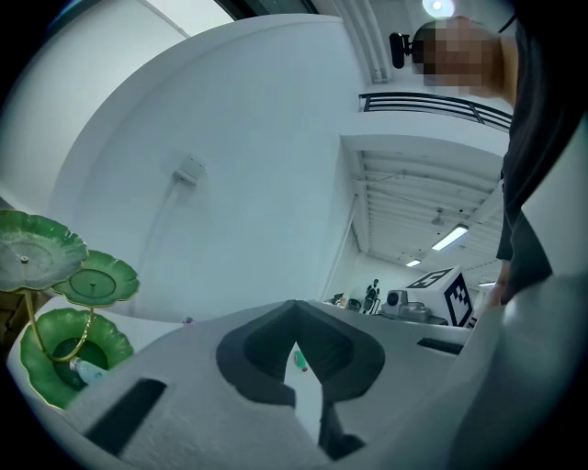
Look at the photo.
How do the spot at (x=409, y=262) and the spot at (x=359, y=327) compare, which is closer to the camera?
The spot at (x=359, y=327) is closest.

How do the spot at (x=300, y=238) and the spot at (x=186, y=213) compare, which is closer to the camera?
The spot at (x=186, y=213) is closest.

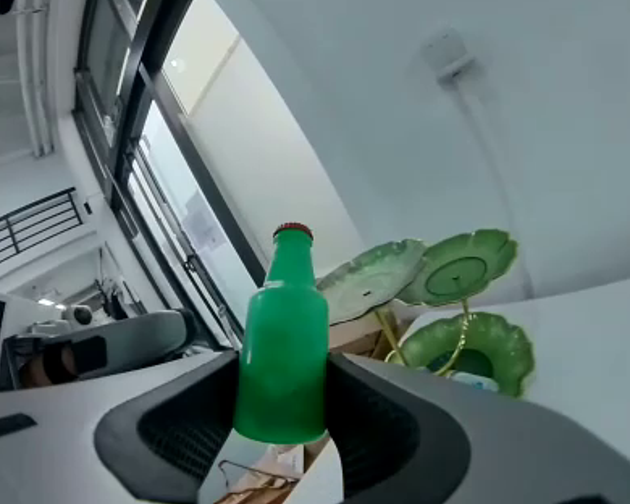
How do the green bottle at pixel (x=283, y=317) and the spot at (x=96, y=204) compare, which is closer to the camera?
The green bottle at pixel (x=283, y=317) is closest.

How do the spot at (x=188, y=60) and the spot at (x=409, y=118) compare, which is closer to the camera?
The spot at (x=409, y=118) is closest.

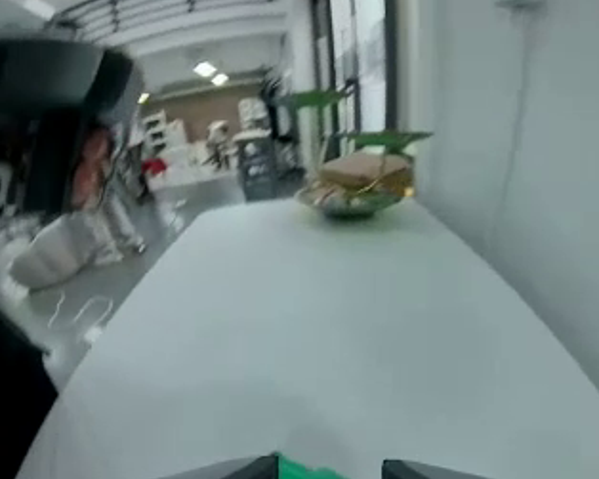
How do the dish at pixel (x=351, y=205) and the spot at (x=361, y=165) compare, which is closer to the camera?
The dish at pixel (x=351, y=205) is closest.

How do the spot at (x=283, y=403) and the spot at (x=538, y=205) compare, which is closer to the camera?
The spot at (x=283, y=403) is closest.

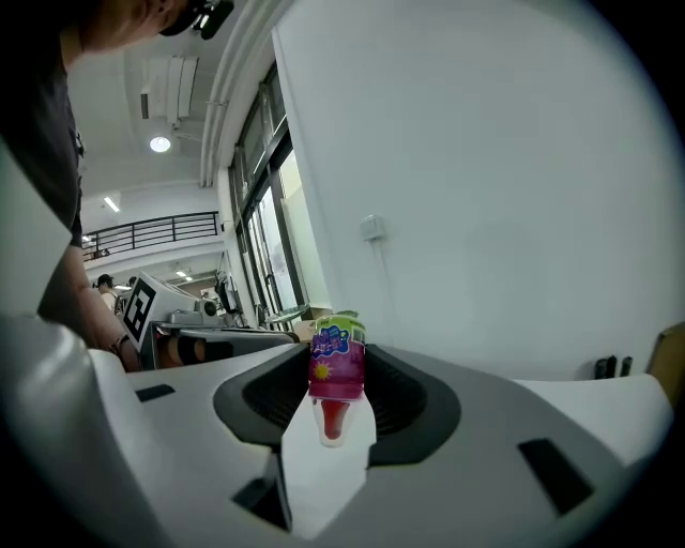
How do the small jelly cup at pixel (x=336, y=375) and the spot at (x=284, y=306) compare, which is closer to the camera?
The small jelly cup at pixel (x=336, y=375) is closest.

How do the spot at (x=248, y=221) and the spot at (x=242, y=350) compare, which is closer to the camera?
The spot at (x=242, y=350) is closest.

